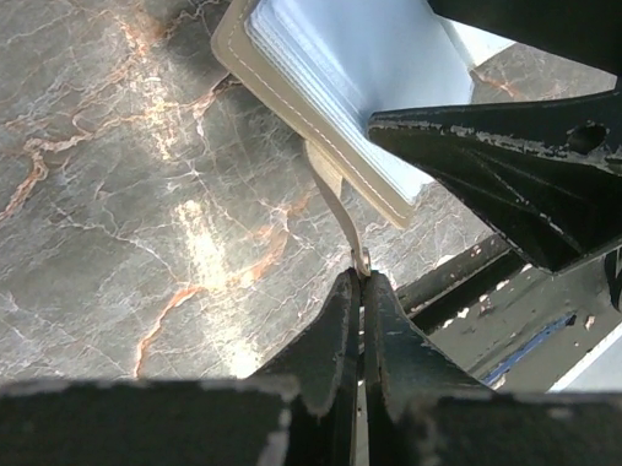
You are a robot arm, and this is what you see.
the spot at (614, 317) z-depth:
38.8 cm
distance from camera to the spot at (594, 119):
11.6 cm
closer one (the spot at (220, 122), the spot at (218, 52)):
the spot at (218, 52)
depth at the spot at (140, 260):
18.2 cm
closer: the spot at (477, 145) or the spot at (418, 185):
the spot at (477, 145)
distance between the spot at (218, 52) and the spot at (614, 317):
37.0 cm
